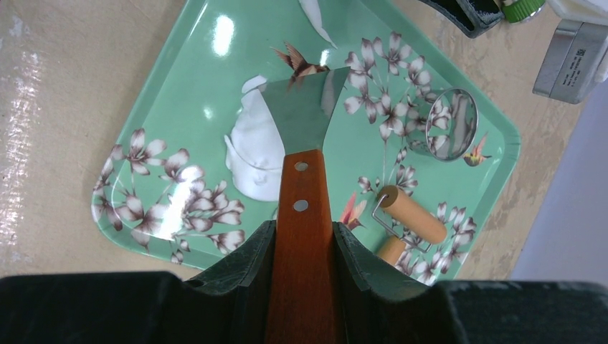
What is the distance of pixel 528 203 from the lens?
0.510 metres

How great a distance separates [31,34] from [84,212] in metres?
0.134

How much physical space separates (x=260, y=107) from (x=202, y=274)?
22.0 centimetres

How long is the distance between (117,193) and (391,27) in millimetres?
303

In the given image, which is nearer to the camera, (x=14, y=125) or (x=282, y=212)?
(x=282, y=212)

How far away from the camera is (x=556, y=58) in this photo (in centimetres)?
15.9

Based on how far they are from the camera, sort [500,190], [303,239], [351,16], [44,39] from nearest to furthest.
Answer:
1. [303,239]
2. [44,39]
3. [351,16]
4. [500,190]

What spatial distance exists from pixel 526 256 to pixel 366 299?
0.614 meters

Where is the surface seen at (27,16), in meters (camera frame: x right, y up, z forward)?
(-0.192, 0.109, 0.210)

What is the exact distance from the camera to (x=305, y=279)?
0.103 meters

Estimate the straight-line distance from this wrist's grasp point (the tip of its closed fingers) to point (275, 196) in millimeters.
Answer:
159

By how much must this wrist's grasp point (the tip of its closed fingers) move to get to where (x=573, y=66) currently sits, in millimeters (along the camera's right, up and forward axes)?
(135, 82, 8)

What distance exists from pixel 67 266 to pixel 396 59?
14.37 inches

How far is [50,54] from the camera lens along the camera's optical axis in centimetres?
21.9

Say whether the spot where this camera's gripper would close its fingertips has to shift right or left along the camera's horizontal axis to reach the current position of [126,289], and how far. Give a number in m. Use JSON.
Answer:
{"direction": "left", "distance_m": 0.018}

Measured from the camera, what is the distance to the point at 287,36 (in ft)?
0.917

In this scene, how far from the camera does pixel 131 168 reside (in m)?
0.255

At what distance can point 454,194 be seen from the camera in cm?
42.4

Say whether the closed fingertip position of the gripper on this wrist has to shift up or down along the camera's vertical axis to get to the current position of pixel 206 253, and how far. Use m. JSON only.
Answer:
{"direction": "down", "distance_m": 0.048}

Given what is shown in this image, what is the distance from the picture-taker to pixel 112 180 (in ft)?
0.808

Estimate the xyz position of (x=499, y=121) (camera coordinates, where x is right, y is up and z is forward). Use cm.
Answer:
(25.7, 7.5, 41.9)

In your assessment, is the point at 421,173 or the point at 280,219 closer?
the point at 280,219

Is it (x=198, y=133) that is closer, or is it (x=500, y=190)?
(x=198, y=133)

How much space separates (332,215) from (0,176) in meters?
0.282

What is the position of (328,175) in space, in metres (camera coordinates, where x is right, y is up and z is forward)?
(0.020, 0.000, 0.332)

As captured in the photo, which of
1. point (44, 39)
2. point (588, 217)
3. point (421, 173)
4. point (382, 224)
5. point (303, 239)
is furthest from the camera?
point (588, 217)

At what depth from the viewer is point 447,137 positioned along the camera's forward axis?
0.391m
